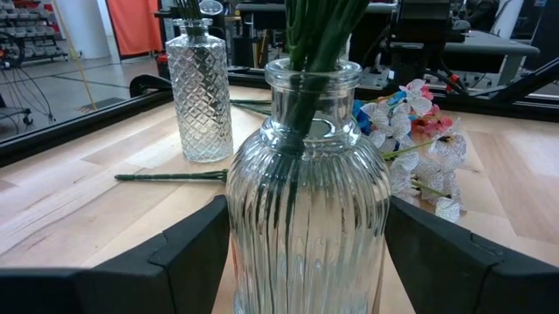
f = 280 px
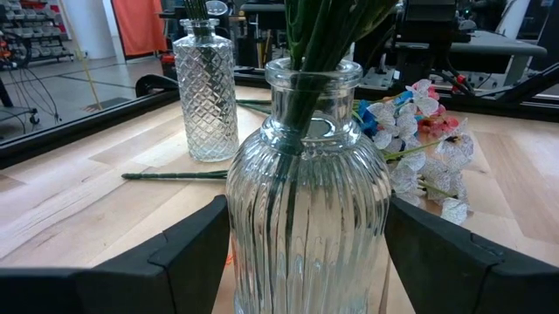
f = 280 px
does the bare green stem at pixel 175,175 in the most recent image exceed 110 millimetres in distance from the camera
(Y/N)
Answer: Y
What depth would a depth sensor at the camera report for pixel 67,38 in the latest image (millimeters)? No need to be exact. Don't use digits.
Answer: four thousand six hundred ninety-nine millimetres
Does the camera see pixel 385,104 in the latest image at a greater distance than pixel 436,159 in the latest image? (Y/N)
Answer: Y
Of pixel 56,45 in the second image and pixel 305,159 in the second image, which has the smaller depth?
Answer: pixel 305,159 in the second image
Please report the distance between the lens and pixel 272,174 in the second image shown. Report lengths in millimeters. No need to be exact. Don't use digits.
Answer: eighty-eight millimetres
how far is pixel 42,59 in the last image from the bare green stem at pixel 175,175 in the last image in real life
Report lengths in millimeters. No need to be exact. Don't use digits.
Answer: five thousand eight hundred sixty-five millimetres
